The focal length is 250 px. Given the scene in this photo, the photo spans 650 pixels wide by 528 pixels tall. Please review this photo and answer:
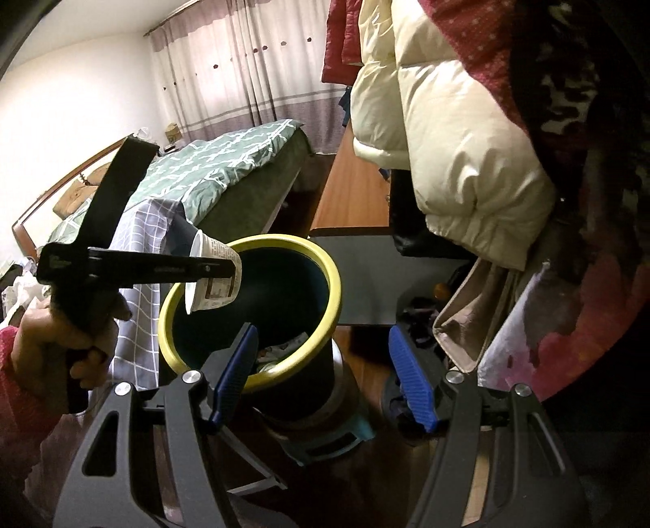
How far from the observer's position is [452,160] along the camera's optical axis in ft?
0.38

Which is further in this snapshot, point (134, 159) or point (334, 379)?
point (334, 379)

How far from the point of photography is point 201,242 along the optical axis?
0.759 ft

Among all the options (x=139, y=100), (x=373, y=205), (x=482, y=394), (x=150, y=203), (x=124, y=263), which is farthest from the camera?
(x=139, y=100)

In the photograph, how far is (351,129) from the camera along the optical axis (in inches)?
54.27

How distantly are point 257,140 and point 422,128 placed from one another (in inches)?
62.66

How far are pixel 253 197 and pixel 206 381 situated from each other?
1.24 m

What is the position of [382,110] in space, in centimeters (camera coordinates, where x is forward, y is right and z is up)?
(20.6, 5.9, 15.2)

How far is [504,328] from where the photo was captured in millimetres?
121

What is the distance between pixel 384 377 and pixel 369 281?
1.315 feet

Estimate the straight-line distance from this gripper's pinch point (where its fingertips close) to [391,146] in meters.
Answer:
0.20

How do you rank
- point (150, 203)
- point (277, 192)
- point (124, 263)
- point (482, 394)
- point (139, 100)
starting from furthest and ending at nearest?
point (139, 100) > point (277, 192) > point (150, 203) > point (124, 263) > point (482, 394)

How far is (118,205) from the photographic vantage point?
0.12 metres

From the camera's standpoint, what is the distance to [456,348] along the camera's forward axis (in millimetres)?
237

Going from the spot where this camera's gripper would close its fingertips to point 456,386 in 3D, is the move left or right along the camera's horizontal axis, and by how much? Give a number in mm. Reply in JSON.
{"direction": "right", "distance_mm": 44}

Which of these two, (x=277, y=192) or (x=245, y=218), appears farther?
(x=277, y=192)

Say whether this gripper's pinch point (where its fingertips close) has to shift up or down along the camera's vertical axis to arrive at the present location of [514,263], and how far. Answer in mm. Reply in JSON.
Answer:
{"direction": "up", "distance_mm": 38}

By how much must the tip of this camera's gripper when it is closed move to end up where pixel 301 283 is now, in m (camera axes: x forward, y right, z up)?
(0.246, -0.032, 0.010)

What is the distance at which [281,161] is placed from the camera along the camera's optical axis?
4.996ft

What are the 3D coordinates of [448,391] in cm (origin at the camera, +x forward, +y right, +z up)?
(6.8, 4.2, -4.2)

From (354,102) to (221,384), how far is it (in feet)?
0.93

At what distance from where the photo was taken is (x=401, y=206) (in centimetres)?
32.0

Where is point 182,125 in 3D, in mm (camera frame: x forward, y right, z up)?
(2620, -1911, 1911)

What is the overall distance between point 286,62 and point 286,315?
287.0 centimetres

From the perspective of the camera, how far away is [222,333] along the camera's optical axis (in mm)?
370

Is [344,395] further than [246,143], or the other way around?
[246,143]

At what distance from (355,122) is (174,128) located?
3616 millimetres
